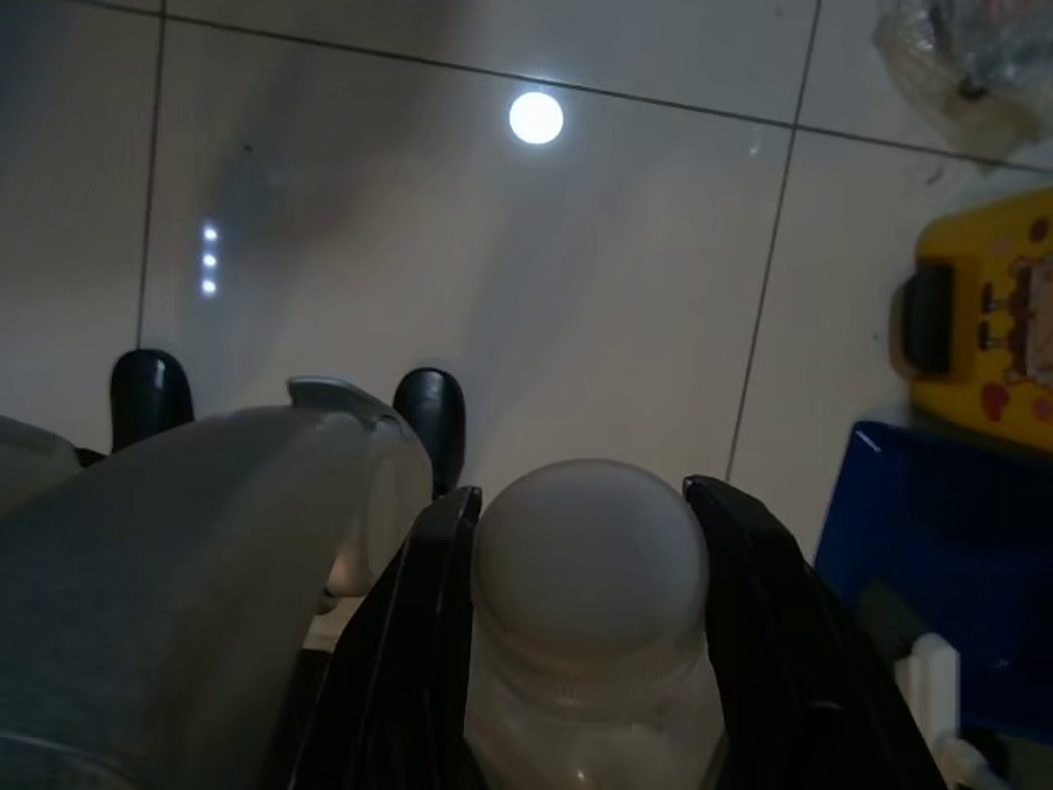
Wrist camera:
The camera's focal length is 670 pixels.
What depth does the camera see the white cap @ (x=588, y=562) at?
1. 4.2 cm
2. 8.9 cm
2
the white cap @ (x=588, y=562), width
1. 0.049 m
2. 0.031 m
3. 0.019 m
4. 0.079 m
2
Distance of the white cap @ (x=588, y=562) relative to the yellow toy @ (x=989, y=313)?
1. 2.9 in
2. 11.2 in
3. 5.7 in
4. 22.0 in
4
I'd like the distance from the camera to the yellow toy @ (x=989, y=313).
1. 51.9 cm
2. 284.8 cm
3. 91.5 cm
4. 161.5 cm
1
